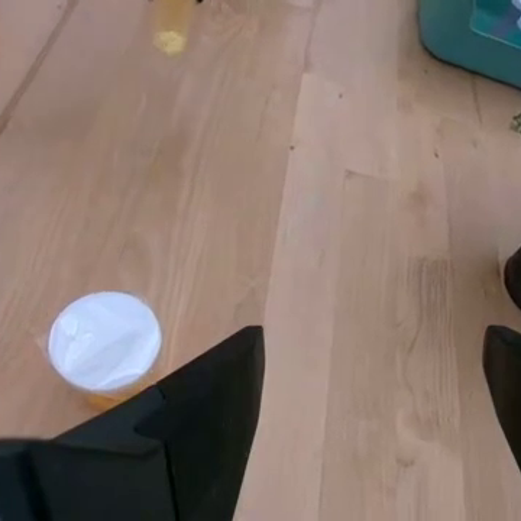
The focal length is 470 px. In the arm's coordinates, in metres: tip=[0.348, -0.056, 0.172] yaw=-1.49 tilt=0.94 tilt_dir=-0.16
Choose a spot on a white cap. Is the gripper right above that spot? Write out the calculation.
White cap: pixel (104, 335)
Going straight down, the gripper lands at: (244, 458)
Error right in the picture ≈ -0.075 m
Error up in the picture ≈ 0.037 m
Picture right, in the arm's axes = (cos(yaw), sin(yaw)) = (cos(-1.49), sin(-1.49)) = (0.081, -0.997)
Picture up, in the arm's axes = (-sin(yaw), cos(yaw)) = (0.997, 0.081)
Move = error right * picture right + error up * picture up = -0.075 * (0.081, -0.997) + 0.037 * (0.997, 0.081) = (0.031, 0.078) m
New position = tip + move = (0.348, -0.056) + (0.031, 0.078) = (0.379, 0.022) m
Length of the move = sqrt(0.031^2 + 0.078^2) = 0.084 m
Lined up (within 0.02 m)? 0.084 >= 0.02, so no
